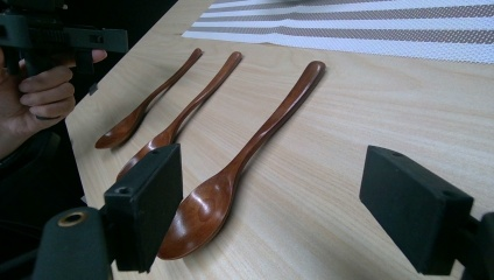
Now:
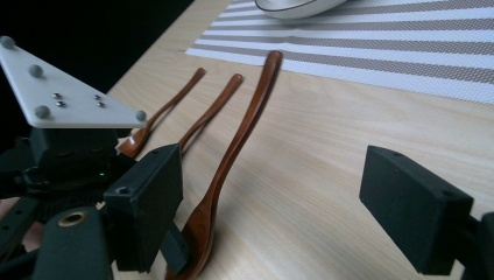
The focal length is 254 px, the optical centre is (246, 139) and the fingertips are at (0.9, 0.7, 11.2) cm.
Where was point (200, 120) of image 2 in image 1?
[196, 99]
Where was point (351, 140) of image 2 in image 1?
[359, 111]
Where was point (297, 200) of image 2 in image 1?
[301, 174]
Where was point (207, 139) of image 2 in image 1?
[204, 118]
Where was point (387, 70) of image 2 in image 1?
[395, 39]
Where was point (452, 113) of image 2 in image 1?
[469, 78]
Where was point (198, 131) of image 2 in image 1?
[194, 110]
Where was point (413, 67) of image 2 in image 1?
[421, 34]
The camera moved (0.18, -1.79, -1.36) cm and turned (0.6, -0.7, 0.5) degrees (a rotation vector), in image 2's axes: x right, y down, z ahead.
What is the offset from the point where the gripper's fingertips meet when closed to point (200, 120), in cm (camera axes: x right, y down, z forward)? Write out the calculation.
Match in image 1: (196, 99)
Lens distortion: small
Corrected for the turn = (196, 99) rotated by (-0.6, 0.7, -0.5) degrees = (199, 102)
Shift in y = 102 - 120 = -18 px
Pixels from centre = 102 - 139 = -37 px
Depth = (focal length · move down - pixels from centre · move ahead) / shift = (254 · (-1.79) - (-37) · (-1.36)) / (-18) = (-454.66 - 50.32) / (-18) = -504.98 / (-18) = 28.1 cm
Right of the camera = (x - centre x) · depth / focal length = (200 - 246) · 28.1 / 254 = -5.1 cm
Down from the camera = (y - centre y) · depth / focal length = (120 - 139) · 28.1 / 254 = -2.1 cm
From the fingertips = (right, down, depth) - fingertips = (-5.1, -2.1, 28.1) - (0.9, 0.7, 11.2) = (-6.0, -2.8, 16.9) cm
If I closed now, would that point be between the fingertips? no
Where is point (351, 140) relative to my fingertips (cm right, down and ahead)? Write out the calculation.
Match in image 1: (359, 111)
Lens distortion: small
Corrected for the turn = (359, 111) rotated by (-0.6, 0.7, -0.5) degrees = (362, 113)
Shift in y = 113 - 140 = -27 px
Pixels from centre = 113 - 139 = -26 px
Depth = (focal length · move down - pixels from centre · move ahead) / shift = (254 · (-1.79) - (-26) · (-1.36)) / (-27) = (-454.66 - 35.36) / (-27) = -490.02 / (-27) = 18.1 cm
Right of the camera = (x - centre x) · depth / focal length = (351 - 246) · 18.1 / 254 = 7.5 cm
Down from the camera = (y - centre y) · depth / focal length = (140 - 139) · 18.1 / 254 = 0.1 cm
From the fingertips = (right, down, depth) - fingertips = (7.5, 0.1, 18.1) - (0.9, 0.7, 11.2) = (6.6, -0.6, 6.9) cm
If I closed now, would that point be between the fingertips? no
